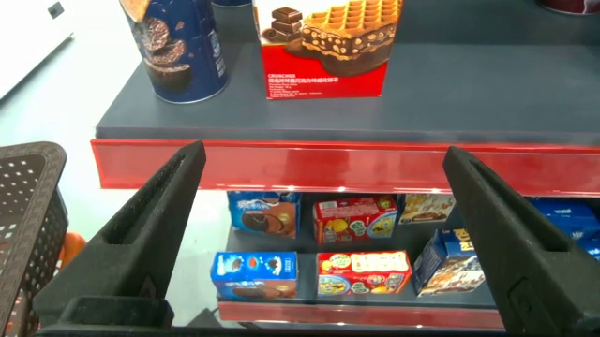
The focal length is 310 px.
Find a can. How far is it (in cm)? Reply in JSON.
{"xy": [173, 24], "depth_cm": 20.7}
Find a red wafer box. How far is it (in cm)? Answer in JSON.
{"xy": [357, 272], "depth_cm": 49.2}
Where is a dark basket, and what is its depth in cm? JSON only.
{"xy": [32, 162], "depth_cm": 30.3}
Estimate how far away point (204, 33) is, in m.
0.224
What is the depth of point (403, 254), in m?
0.509
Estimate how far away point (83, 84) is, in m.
1.947
